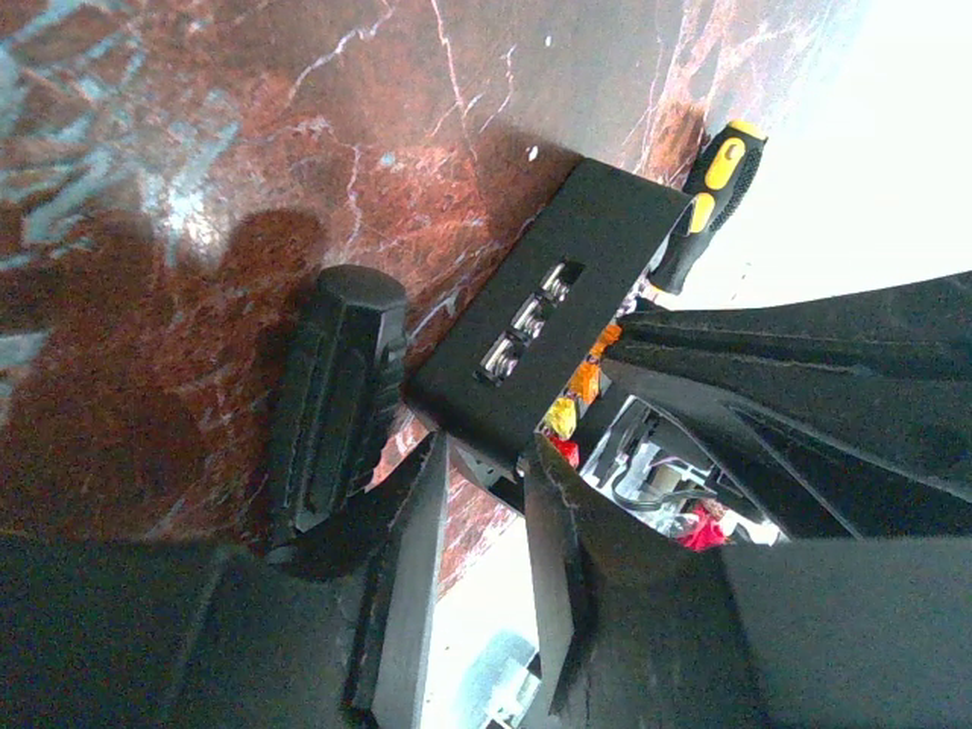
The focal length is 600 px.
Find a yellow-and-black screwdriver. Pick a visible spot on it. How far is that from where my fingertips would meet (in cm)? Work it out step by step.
Where the fingertips would meet: pixel (462, 438), depth ≈ 15.0 cm
Yellow-and-black screwdriver: pixel (723, 170), depth ≈ 25.8 cm
Ahead = object depth − fingertip depth = 25.8 − 15.0 = 10.8 cm
Right of the fingertips ≈ 10.9 cm
Down from the fingertips ≈ -10.3 cm
Straight-line distance = √(ahead² + right² + down²) = √(10.8² + 10.9² + (-10.3)²) = 18.5 cm
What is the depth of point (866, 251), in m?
0.639
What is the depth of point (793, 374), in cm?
11.4
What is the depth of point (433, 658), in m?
0.309
